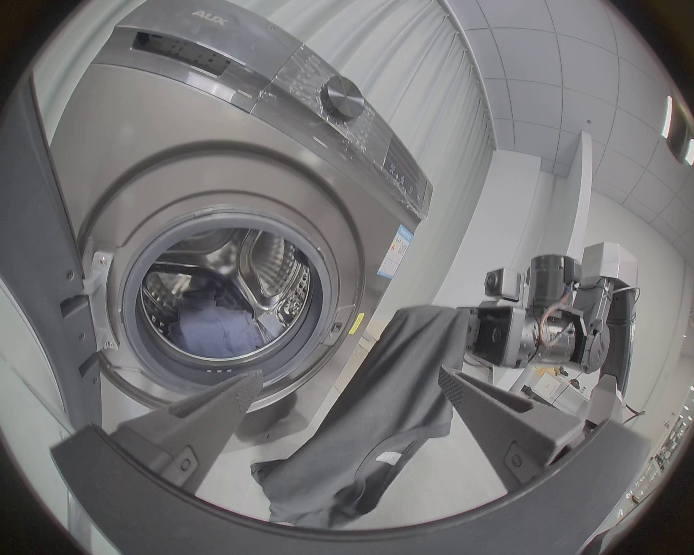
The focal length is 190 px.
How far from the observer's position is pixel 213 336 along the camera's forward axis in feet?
1.17

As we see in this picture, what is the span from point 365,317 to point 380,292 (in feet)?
0.22

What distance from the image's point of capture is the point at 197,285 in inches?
18.03

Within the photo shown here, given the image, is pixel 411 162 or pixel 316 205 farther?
pixel 411 162

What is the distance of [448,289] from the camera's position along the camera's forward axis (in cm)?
226.5

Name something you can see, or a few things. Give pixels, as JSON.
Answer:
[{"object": "garment", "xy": [391, 404]}]

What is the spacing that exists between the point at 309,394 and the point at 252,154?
50.4 cm

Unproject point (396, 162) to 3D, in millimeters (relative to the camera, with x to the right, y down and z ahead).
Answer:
(84, -194, 282)

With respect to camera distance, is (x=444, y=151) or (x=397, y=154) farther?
(x=444, y=151)

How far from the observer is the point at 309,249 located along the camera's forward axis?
26.4cm

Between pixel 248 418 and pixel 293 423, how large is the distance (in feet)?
0.60

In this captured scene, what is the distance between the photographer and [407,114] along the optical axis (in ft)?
2.85

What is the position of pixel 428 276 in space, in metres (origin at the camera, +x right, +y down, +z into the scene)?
(0.871, -0.012, 1.914)

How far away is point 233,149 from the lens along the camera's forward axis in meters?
0.15

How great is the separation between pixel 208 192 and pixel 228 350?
35.0 cm

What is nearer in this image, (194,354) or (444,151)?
(194,354)

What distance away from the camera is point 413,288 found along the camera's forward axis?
1.82m

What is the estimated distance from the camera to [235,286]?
0.51 metres
